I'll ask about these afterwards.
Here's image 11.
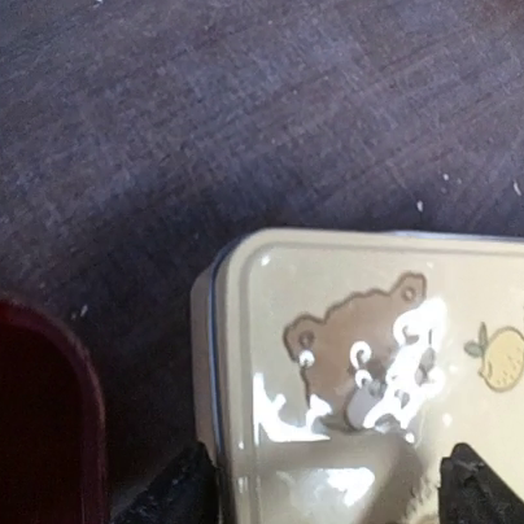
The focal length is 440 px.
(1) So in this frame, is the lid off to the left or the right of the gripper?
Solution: right
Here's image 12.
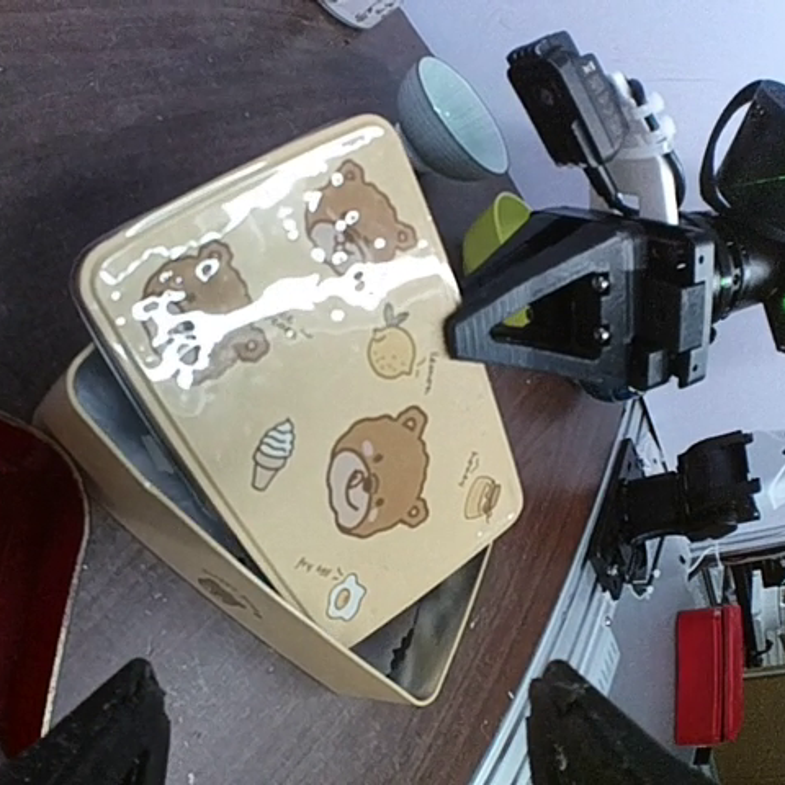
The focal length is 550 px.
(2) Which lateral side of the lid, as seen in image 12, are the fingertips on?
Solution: right
